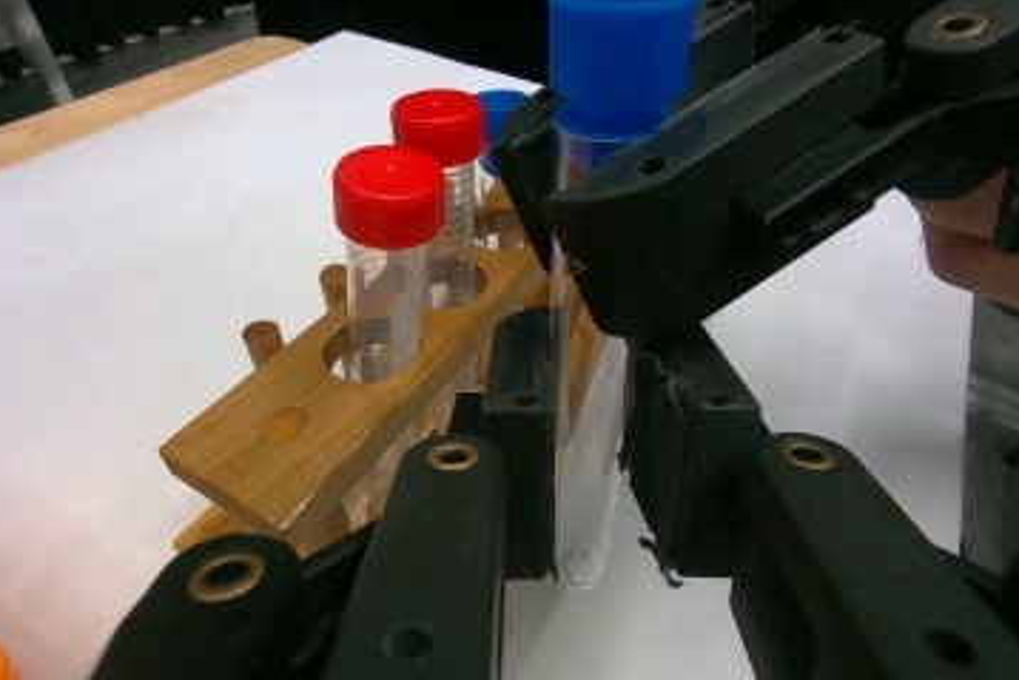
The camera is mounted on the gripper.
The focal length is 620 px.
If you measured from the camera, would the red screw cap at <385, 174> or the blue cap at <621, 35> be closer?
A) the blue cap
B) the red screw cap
A)
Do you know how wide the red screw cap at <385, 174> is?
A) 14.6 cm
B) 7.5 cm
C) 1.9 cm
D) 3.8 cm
C)
